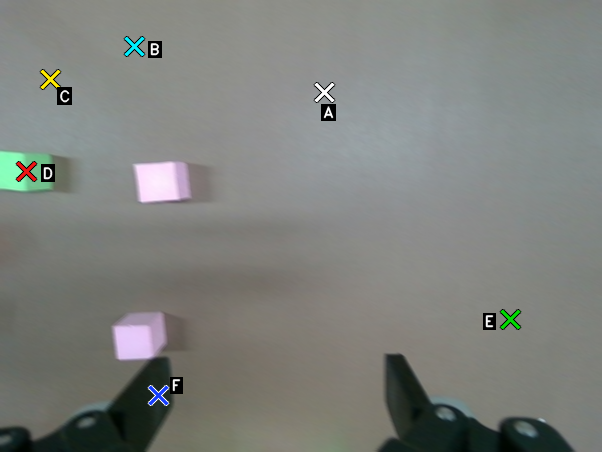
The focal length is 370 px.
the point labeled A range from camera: 0.594 m
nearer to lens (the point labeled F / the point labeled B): the point labeled F
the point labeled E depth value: 0.640 m
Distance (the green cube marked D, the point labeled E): 0.838 m
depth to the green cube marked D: 0.560 m
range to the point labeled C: 0.603 m
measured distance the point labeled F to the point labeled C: 0.670 m
